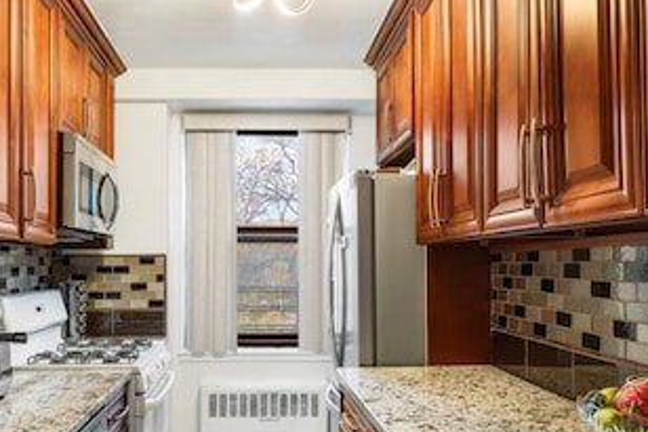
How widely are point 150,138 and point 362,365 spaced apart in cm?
198

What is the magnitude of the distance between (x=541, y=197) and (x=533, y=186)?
0.13 feet

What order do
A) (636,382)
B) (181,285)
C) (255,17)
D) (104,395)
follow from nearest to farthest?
1. (636,382)
2. (104,395)
3. (255,17)
4. (181,285)

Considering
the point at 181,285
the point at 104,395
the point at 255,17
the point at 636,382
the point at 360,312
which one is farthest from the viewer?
the point at 181,285

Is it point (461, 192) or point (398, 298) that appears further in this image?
point (398, 298)

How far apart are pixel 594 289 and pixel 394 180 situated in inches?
37.3

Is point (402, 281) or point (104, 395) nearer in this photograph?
point (104, 395)

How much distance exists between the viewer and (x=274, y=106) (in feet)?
12.9

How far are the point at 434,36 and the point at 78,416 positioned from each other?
166cm

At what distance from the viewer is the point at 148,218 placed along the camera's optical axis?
369cm

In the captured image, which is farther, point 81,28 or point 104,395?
point 81,28

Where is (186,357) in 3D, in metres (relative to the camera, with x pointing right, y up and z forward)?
(-0.85, -0.86, 3.85)

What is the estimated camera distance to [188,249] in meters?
3.96

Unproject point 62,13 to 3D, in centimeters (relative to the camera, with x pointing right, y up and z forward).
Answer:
(-106, 81, 259)

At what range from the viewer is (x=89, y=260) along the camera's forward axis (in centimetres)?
363

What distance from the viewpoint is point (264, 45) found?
336cm

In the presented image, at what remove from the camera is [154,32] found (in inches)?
124

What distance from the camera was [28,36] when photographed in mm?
2207

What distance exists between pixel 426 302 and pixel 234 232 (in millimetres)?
1735

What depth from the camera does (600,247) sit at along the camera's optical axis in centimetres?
182

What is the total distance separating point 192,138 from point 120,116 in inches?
18.1

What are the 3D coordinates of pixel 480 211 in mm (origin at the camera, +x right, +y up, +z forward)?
(427, 7, 1844)

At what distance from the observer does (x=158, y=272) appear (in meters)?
3.66
